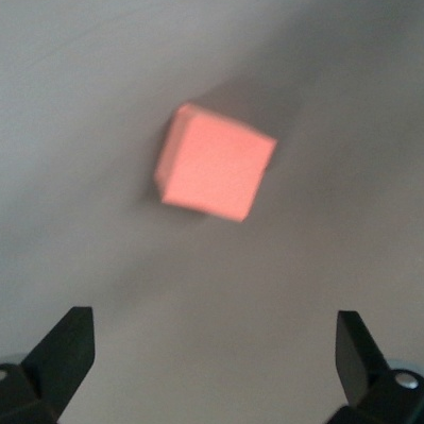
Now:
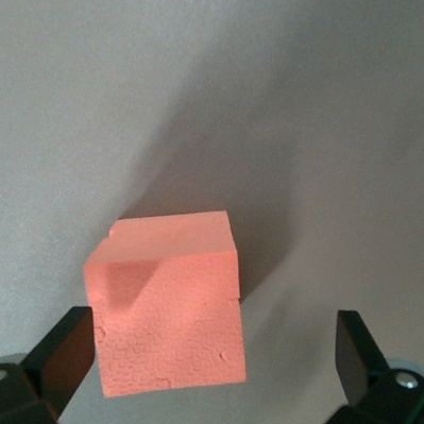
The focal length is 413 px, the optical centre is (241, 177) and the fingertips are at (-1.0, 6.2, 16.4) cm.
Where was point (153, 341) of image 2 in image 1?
[207, 175]
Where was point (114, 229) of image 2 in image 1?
[185, 106]
